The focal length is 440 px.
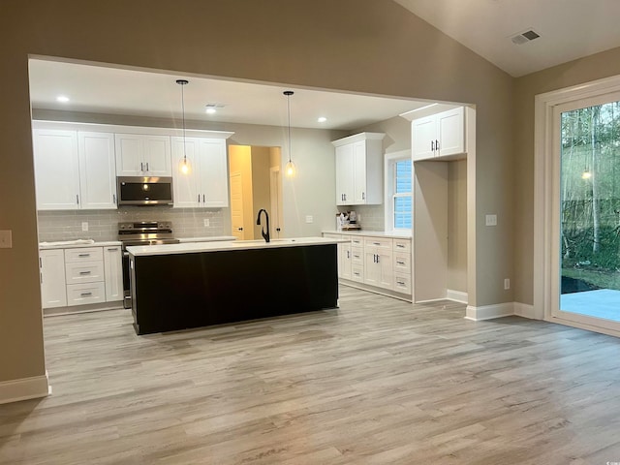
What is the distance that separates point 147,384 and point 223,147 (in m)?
4.28

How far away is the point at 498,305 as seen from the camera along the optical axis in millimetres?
5105

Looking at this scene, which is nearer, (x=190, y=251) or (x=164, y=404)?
(x=164, y=404)

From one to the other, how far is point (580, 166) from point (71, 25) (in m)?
4.74

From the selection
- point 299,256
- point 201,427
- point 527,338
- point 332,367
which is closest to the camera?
point 201,427

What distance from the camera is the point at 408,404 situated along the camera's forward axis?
2.86 meters

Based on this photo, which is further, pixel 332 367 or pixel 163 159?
pixel 163 159

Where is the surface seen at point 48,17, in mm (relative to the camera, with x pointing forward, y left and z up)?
(3033, 1792, 1473)

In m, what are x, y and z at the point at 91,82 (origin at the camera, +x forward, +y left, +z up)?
(4.79, 2.37, 1.62)

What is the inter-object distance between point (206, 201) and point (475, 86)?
13.3ft

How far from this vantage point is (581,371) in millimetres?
3361

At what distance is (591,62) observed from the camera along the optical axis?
4.23 meters

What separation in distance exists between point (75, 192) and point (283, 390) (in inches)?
175

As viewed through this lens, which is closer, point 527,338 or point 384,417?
point 384,417

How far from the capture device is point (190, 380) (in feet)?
11.0

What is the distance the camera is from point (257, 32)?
12.1 ft

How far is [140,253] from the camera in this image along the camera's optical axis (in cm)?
448

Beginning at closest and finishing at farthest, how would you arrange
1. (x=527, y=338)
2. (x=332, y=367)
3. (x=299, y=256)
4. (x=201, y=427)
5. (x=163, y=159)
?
(x=201, y=427), (x=332, y=367), (x=527, y=338), (x=299, y=256), (x=163, y=159)

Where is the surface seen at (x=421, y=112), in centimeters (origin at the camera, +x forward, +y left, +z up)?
(580, -147, 157)

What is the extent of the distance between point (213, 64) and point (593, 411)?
3603 millimetres

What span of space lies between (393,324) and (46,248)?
434 centimetres

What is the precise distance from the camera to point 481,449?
91.3 inches

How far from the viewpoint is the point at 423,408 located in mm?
2795
